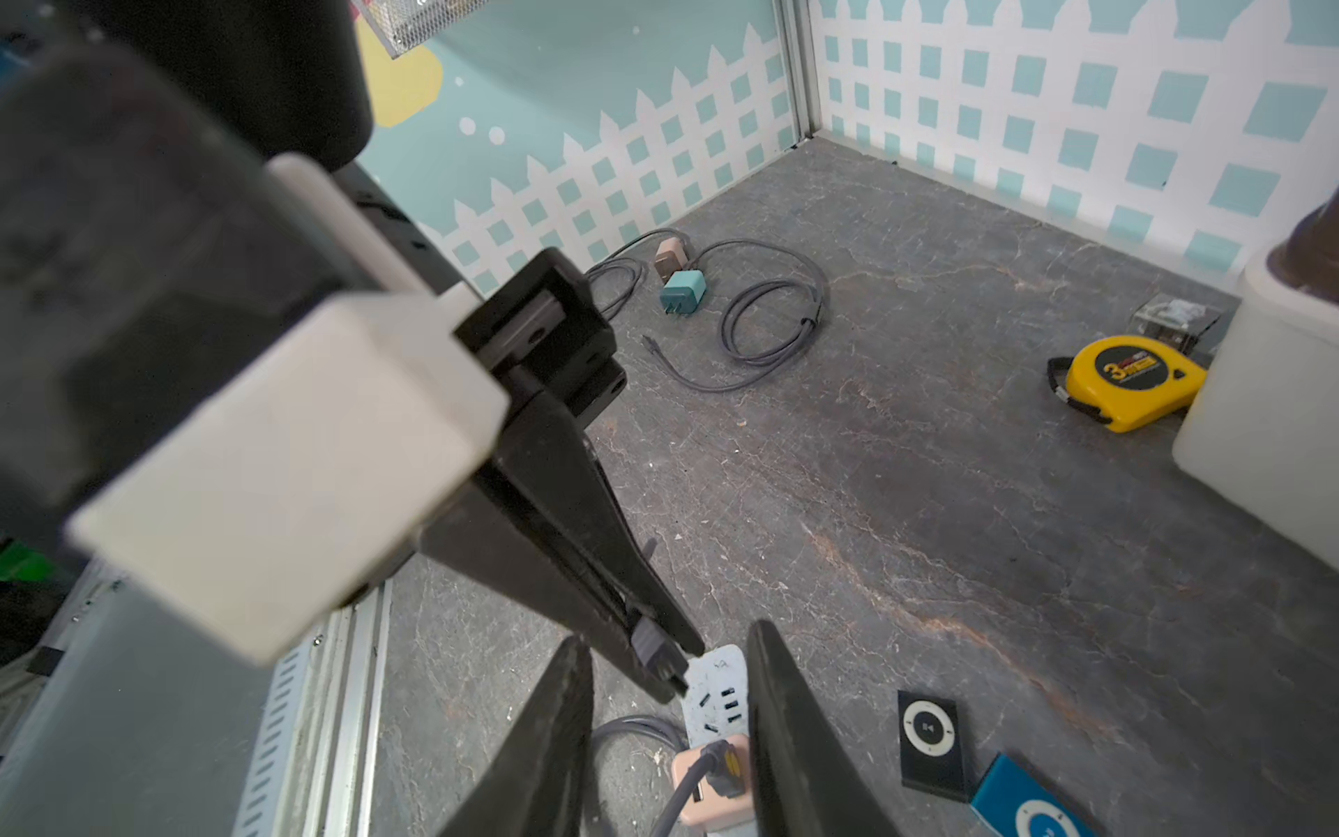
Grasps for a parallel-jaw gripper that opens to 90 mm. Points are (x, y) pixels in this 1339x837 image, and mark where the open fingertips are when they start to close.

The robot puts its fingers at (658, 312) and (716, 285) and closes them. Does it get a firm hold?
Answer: Yes

